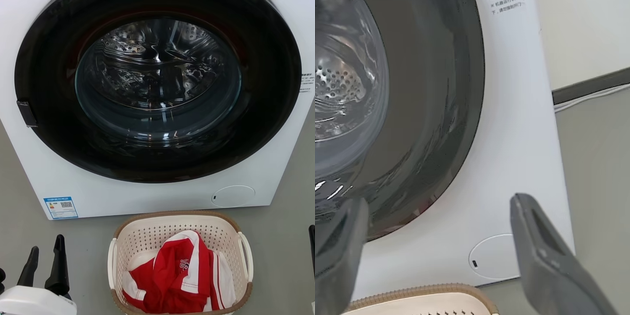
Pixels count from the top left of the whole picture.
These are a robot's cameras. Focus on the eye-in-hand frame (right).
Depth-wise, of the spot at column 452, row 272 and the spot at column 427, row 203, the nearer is the spot at column 427, row 203.
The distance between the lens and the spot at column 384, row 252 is 0.53 metres.
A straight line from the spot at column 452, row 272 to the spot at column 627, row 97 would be 0.59 metres long.
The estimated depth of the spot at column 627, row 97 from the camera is 0.87 metres.
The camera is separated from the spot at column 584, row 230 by 0.64 metres.
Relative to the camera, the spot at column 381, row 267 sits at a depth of 0.55 metres.
